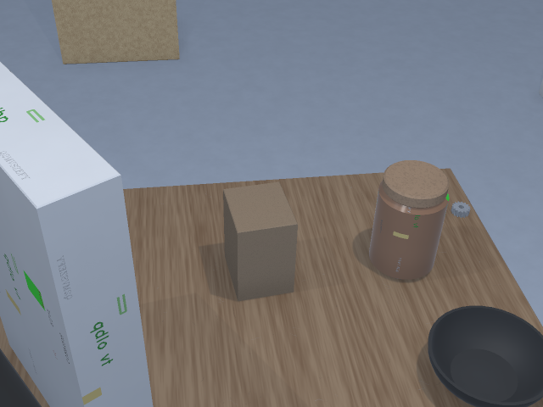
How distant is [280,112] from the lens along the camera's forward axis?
8.268ft

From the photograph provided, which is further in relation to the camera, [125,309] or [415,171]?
[415,171]

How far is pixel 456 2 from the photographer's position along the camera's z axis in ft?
11.056

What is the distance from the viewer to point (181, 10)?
321.2 cm

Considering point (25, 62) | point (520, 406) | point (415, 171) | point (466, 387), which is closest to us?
point (520, 406)

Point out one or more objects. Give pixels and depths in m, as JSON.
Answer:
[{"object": "bowl", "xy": [488, 357], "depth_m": 0.686}, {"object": "box", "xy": [260, 240], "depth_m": 0.695}]

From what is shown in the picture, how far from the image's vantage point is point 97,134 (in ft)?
7.798

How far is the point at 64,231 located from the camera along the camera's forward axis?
0.408 metres

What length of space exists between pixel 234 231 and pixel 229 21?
2.581 meters

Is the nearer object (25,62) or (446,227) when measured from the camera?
(446,227)

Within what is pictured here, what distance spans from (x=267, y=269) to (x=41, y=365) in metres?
0.246

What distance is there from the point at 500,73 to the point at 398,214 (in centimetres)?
229.3

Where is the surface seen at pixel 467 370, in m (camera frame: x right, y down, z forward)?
(0.191, 0.162, 0.673)

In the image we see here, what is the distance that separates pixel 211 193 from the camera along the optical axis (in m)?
0.889

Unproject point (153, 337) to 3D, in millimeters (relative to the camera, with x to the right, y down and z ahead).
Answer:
(-119, 136, 700)

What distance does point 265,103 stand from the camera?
2.570 metres

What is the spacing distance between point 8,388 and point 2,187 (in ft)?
0.565

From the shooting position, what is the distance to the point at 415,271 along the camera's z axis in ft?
2.493
